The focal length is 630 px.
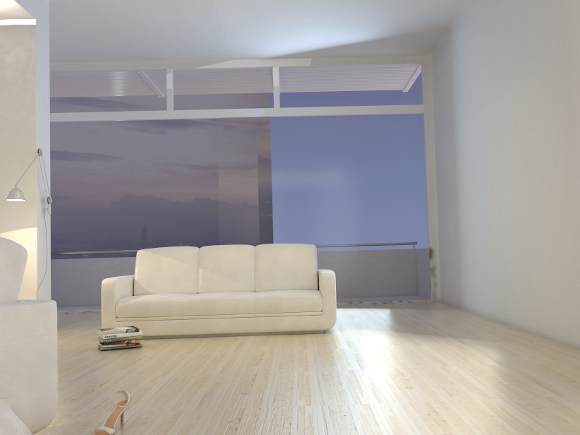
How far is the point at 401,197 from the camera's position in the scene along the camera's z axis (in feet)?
29.5

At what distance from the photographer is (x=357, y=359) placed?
4.34 meters

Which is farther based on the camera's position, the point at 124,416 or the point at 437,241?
the point at 437,241

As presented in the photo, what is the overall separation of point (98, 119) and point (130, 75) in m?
0.91

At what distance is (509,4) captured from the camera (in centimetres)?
571

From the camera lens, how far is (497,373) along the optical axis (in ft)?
12.0

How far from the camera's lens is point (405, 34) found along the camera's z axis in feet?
26.8

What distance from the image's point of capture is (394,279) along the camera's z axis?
8.94 m

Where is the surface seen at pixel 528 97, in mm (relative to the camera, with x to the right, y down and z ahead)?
(2051, -1036, 5313)

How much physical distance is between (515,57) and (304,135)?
3.94 m

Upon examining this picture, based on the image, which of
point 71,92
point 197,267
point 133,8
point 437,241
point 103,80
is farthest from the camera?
point 71,92

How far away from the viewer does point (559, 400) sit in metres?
2.96

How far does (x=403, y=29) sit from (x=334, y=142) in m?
1.89

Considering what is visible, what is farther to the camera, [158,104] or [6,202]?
[158,104]

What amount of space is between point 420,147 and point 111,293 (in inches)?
200

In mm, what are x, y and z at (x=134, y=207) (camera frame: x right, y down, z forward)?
(-3435, -226, 13989)

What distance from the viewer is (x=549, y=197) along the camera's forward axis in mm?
4916

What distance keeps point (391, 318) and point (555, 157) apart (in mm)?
2784

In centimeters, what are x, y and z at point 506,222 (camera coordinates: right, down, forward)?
(209, 5, 594)

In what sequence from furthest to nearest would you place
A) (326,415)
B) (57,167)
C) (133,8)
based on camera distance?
(57,167), (133,8), (326,415)

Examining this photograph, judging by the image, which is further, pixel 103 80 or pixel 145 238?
pixel 145 238

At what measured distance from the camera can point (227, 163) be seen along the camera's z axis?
907 centimetres

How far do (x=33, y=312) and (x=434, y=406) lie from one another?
5.98 ft
